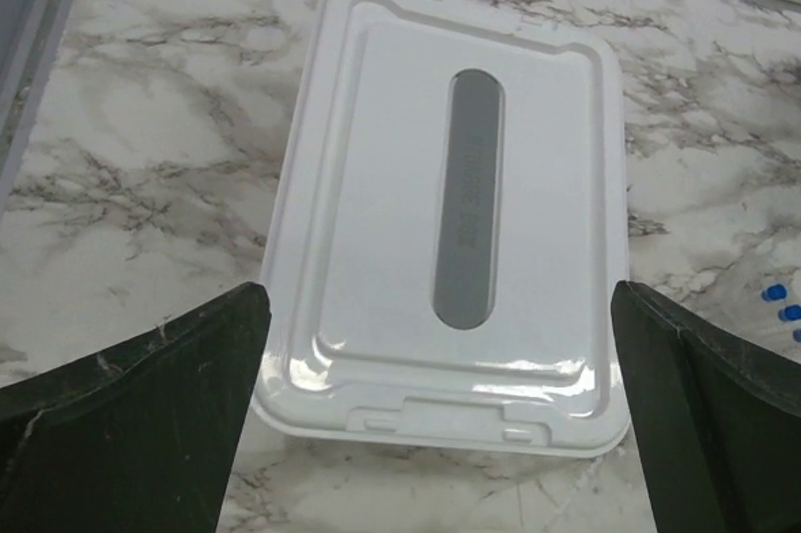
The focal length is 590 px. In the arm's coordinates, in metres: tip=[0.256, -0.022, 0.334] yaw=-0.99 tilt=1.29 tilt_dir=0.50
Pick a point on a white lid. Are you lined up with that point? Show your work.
White lid: at (384, 375)
Where the gripper would land if it went straight down: (369, 385)
Error right in the image ~ 0.007 m
Error up in the image ~ 0.005 m
Image right, in the arm's axes = (cos(yaw), sin(yaw)) = (cos(-0.99), sin(-0.99)) = (0.549, -0.836)
Image up, in the arm's axes = (-sin(yaw), cos(yaw)) = (0.836, 0.549)
Move = error right * image right + error up * image up = 0.007 * (0.549, -0.836) + 0.005 * (0.836, 0.549) = (0.008, -0.003) m
New position = tip + move = (0.256, -0.022) + (0.008, -0.003) = (0.264, -0.025) m
Distance to move = sqrt(0.008**2 + (-0.003)**2) = 0.009 m
Lined up (within 0.02 m)? 0.009 < 0.02, so yes
